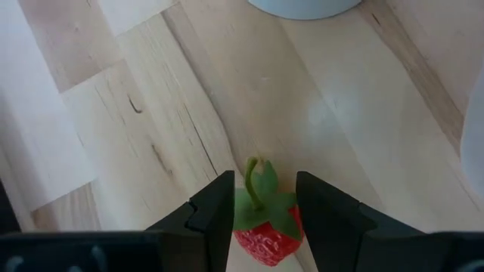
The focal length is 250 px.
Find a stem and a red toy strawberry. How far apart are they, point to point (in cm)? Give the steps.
Stem: at (258, 203), depth: about 11.6 cm
Red toy strawberry: at (268, 226), depth: about 11.0 cm
Difference in the image plane: about 1.0 cm
Depth difference = 11.6 - 11.0 = 0.6 cm
Distance = sqrt(difference in the image plane^2 + depth difference^2) = sqrt(1.0^2 + 0.6^2) = 1.2 cm
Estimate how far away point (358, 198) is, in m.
0.126
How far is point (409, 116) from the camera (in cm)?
12.5
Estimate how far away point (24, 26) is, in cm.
15.4
